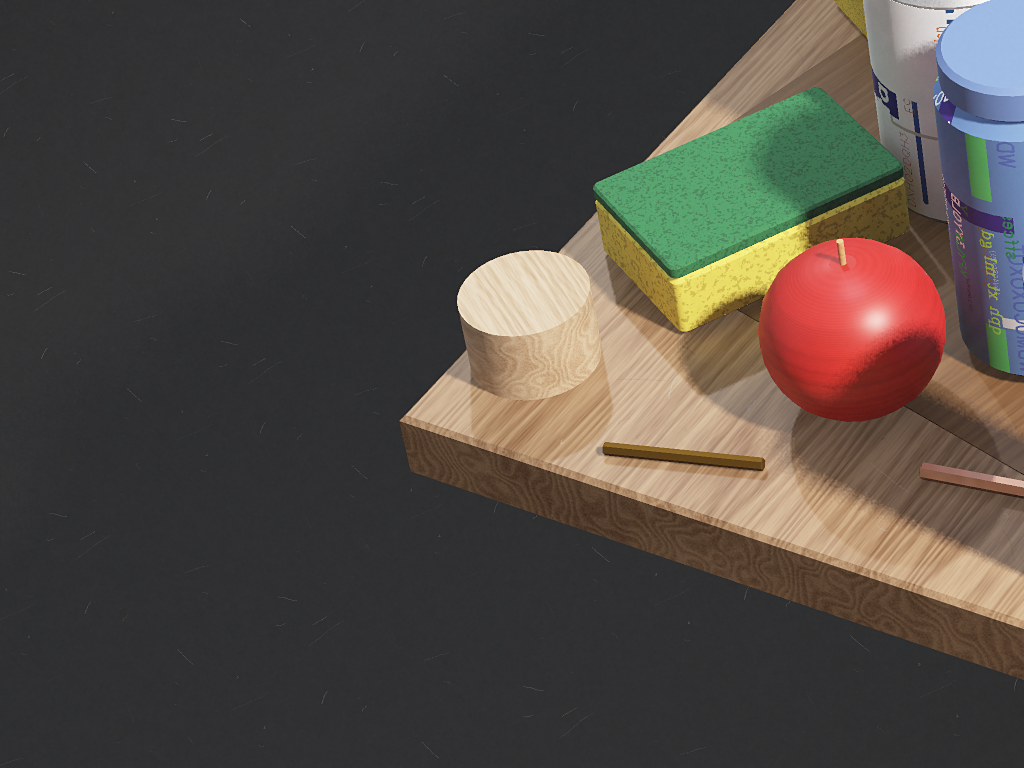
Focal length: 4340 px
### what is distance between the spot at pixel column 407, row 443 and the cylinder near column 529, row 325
~0.07 m.

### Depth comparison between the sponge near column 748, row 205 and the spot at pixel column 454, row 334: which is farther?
The spot at pixel column 454, row 334.

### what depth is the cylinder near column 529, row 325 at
~1.61 m.

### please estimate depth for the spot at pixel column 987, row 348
~1.58 m.

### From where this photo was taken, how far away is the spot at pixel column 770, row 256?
~1.63 m.

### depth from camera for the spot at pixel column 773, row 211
~1.63 m.

